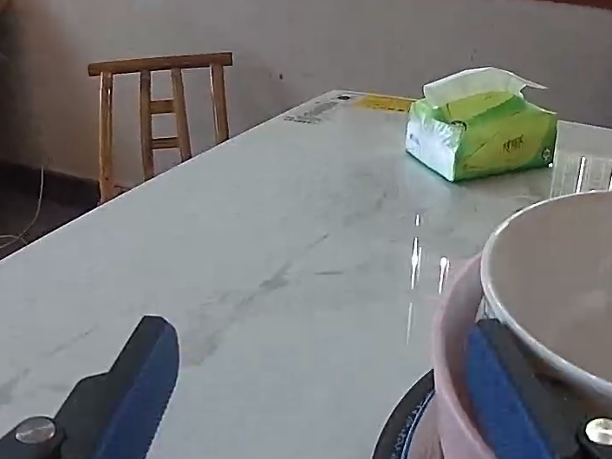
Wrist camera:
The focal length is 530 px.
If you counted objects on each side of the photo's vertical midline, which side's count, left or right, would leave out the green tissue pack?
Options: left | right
left
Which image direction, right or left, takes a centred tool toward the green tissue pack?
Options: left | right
right
